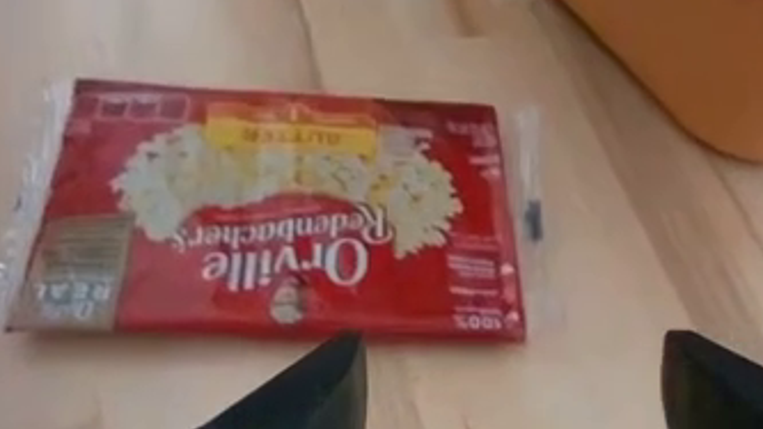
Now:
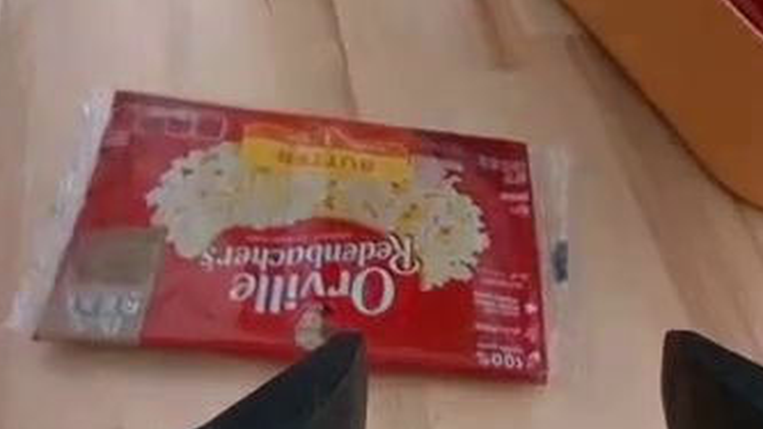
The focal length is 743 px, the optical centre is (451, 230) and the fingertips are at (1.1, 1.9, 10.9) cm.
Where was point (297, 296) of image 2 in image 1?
[271, 271]
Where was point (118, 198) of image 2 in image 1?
[83, 186]
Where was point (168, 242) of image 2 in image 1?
[137, 226]
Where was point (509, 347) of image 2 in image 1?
[487, 309]
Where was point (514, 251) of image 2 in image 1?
[487, 213]
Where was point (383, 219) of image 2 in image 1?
[353, 190]
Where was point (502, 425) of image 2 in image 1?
[484, 386]
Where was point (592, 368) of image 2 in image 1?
[571, 325]
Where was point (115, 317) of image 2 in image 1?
[87, 304]
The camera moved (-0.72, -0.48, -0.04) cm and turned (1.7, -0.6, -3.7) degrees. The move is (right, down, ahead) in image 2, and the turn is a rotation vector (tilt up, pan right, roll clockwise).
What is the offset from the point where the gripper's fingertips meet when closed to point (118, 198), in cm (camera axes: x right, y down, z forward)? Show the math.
In image 1: (83, 186)
Lens distortion: small
With the camera's turn undone = (83, 186) rotated by (-1.7, 0.6, 3.7) degrees = (96, 185)
Disparity in x = 96 − 118 = -22 px
Pixels from centre = 96 − 451 = -355 px
Depth = (focal length × move right − pixels from centre × move ahead) / disparity = (743 × (-0.72) − (-355) × (-0.04)) / (-22) = (-534.96 − 14.2) / (-22) = -549.16 / (-22) = 25.0 cm
Right of the camera = (x − centre x) × depth / focal length = (118 − 451) × 25.0 / 743 = -11.2 cm
Down from the camera = (y − centre y) × depth / focal length = (198 − 230) × 25.0 / 743 = -1.1 cm
Offset = (right, down, depth) − fingertips = (-11.2, -1.1, 25.0) − (1.1, 1.9, 10.9) = (-12.3, -3.0, 14.1) cm
Between the fingers? no
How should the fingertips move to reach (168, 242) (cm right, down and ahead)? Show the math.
In image 1: (137, 226)
Lens distortion: small
With the camera's turn undone = (137, 226) rotated by (-1.7, 0.6, 3.7) degrees = (146, 228)
Disparity in x = 146 − 168 = -22 px
Pixels from centre = 146 − 451 = -305 px
Depth = (focal length × move right − pixels from centre × move ahead) / disparity = (743 × (-0.72) − (-305) × (-0.04)) / (-22) = (-534.96 − 12.2) / (-22) = -547.16 / (-22) = 24.9 cm
Right of the camera = (x − centre x) × depth / focal length = (168 − 451) × 24.9 / 743 = -9.5 cm
Down from the camera = (y − centre y) × depth / focal length = (242 − 230) × 24.9 / 743 = 0.4 cm
Offset = (right, down, depth) − fingertips = (-9.5, 0.4, 24.9) − (1.1, 1.9, 10.9) = (-10.6, -1.5, 14.0) cm
Between the fingers? no
